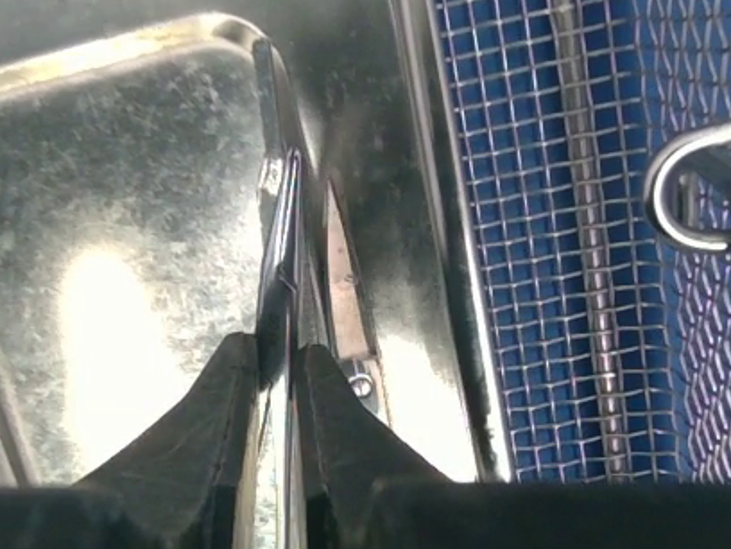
- Is it the surface at (149, 460) or the surface at (6, 11) that's farther from the camera? Answer in a sentence.
- The surface at (6, 11), it's more distant.
- Is it the surface at (196, 216) or the surface at (94, 461) that's farther from the camera? Answer in a sentence.
- The surface at (94, 461), it's more distant.
- How far does the camera sit from the surface at (11, 196)? Give it in centimeters. No need to be exact. Tell me briefly.
- 17 cm or so.
- Kindly provide the distance between the surface at (11, 196) and the surface at (196, 216). Give it in centimeters. No need to be exact. Answer in a sentence.
- My estimate is 4 cm.
- Let me know the depth of the surface at (110, 92). Give it in centimeters. No need to be exact. Answer in a sentence.
- It's roughly 16 cm from the lens.
- Quick one: depth of the surface at (355, 110)? Give it in centimeters. No need to be exact. Tell me briefly.
- Maybe 16 cm.
